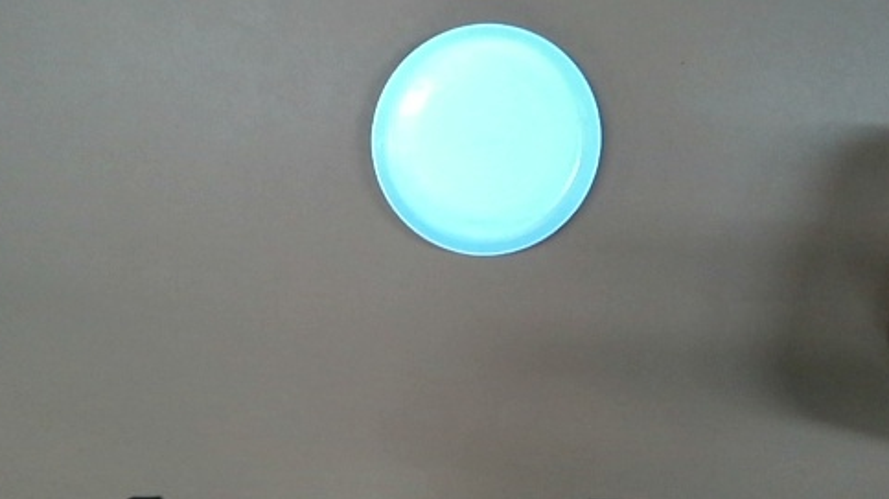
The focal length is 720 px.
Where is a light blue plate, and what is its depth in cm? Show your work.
Pixel: (484, 120)
Endpoints: (486, 24), (486, 255)
Apparent size = 255 - 24 = 231 px
Actual size ≈ 18.6 cm
Distance from the camera = focal length * actual size / apparent size = 720 * 18.6 / 231 = 58.0 cm
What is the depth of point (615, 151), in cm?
58.9
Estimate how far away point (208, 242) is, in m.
0.628
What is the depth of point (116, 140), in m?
0.619
